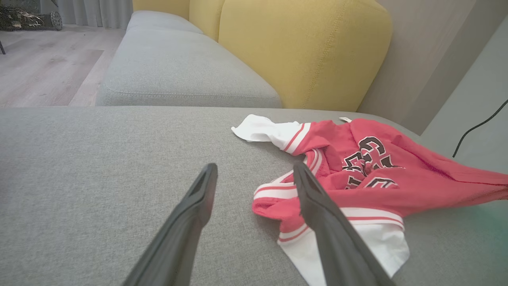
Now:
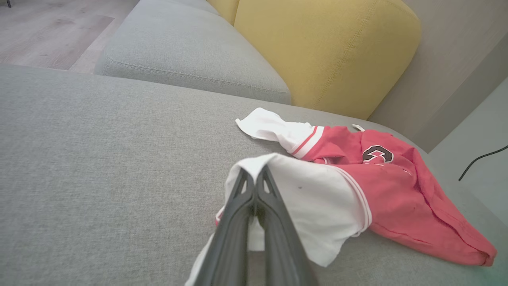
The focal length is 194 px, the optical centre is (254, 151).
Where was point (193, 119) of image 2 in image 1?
[194, 133]
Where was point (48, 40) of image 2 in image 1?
[45, 80]
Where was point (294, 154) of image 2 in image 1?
[286, 150]
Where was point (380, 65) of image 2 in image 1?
[358, 60]
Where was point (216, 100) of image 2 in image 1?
[211, 114]
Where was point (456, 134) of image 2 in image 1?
[444, 113]
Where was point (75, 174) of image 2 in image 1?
[103, 190]
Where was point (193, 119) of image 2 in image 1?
[194, 132]
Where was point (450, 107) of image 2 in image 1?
[431, 88]
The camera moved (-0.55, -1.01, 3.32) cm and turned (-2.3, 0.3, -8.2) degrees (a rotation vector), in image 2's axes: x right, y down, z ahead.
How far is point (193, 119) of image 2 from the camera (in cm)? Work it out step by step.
Same point in image 1: (194, 133)
Lens distortion: small
Without the rotation = (194, 133) rotated by (2.3, -0.3, 8.2) degrees = (196, 117)
Disparity in x = 196 - 193 = 3 px, too small to triangulate
Depth ≈ 26.7 cm
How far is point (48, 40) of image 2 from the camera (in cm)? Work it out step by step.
Same point in image 1: (45, 80)
Lens distortion: too large to triangulate
Depth ≈ 104.7 cm
